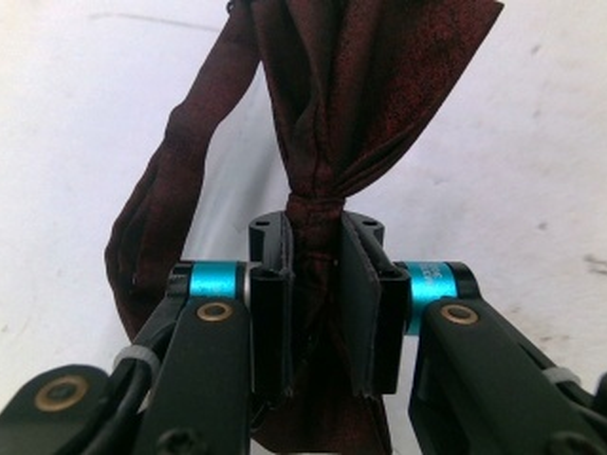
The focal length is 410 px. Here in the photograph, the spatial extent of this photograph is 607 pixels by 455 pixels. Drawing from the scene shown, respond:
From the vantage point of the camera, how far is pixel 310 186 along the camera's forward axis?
95 millimetres

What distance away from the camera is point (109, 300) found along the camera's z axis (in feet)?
0.52

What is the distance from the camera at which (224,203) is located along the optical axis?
161 millimetres

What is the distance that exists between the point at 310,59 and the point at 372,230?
4.0 centimetres

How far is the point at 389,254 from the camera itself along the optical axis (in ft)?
0.49

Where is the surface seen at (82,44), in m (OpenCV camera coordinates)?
(-0.104, -0.086, 0.185)

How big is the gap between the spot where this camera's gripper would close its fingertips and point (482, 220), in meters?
0.07

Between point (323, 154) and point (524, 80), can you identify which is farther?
point (524, 80)

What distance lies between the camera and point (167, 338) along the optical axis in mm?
70

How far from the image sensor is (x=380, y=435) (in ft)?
0.30

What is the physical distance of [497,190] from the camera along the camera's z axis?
0.15 meters

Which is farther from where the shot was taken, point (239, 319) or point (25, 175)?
point (25, 175)

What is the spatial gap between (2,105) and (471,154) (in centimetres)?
20.8

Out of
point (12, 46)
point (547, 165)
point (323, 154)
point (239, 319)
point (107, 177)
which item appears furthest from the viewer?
point (12, 46)

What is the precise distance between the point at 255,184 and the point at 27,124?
114mm

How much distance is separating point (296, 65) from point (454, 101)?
8.9 centimetres

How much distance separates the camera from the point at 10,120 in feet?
0.60

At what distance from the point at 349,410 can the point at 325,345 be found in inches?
0.57

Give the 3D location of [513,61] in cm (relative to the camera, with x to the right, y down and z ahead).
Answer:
(7.8, -6.2, 15.8)

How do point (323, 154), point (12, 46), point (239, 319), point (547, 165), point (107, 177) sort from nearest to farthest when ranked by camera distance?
1. point (239, 319)
2. point (323, 154)
3. point (547, 165)
4. point (107, 177)
5. point (12, 46)

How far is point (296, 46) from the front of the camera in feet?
0.30

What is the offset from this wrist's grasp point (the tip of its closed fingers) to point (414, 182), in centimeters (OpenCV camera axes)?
(3.9, -2.4, 4.0)

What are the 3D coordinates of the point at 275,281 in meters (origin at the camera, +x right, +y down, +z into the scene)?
(-0.005, 0.010, 0.079)

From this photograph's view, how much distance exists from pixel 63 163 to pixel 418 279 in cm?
16.2

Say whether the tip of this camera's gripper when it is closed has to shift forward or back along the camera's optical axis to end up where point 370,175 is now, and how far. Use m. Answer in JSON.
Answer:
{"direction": "back", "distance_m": 0.019}

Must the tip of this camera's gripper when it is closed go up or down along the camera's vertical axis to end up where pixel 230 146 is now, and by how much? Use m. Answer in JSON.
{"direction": "up", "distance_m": 0.040}

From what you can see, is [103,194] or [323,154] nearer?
[323,154]
